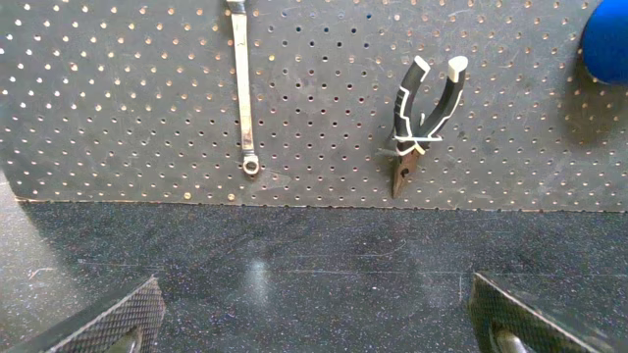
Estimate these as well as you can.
> How far must the fingertips go to be at the pegboard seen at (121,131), in m?
about 0.330 meters
> Determine whether the wrench seen at (247,150) is positioned to the right of the gripper in the frame.
no
> How far forward must the end effector still travel before its fingertips draw level with the wrench seen at (247,150), in m?
about 0.251 meters
